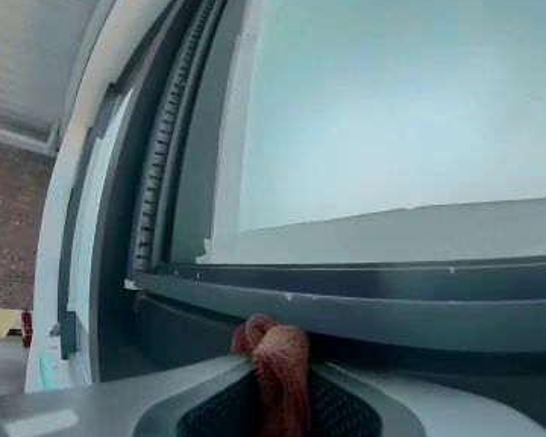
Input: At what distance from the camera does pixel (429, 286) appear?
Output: 7.3 centimetres
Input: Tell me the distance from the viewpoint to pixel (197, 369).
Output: 7.4 centimetres
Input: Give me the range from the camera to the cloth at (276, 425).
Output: 7.3 centimetres
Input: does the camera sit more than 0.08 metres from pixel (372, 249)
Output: Yes
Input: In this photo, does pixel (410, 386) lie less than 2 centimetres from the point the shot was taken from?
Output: No
